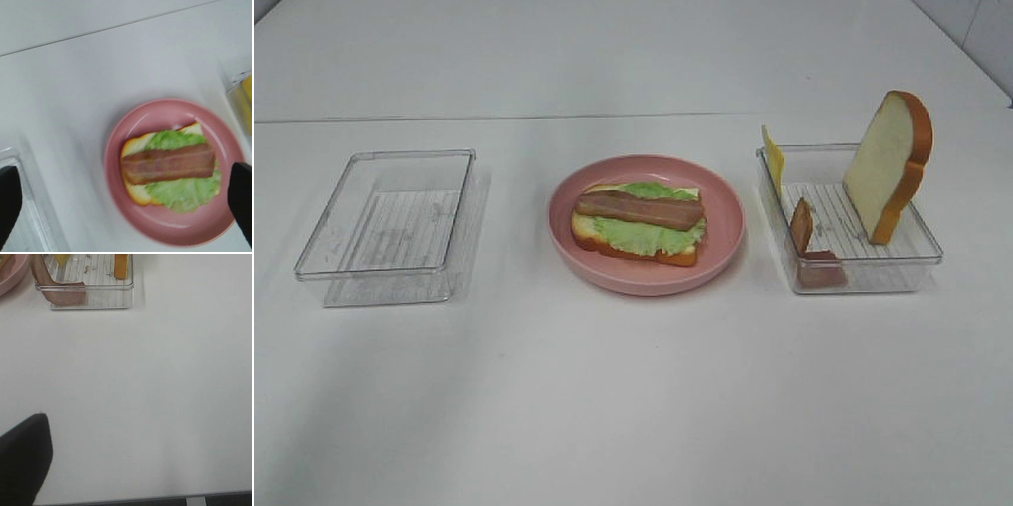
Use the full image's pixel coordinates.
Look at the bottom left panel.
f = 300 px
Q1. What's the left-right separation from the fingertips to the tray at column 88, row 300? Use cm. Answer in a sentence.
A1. The off-center distance of the tray at column 88, row 300 from the gripper centerline is 9.8 cm to the left.

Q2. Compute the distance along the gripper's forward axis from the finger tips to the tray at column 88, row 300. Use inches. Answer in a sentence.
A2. The approach-axis offset between the TCP and the tray at column 88, row 300 is 13.3 in.

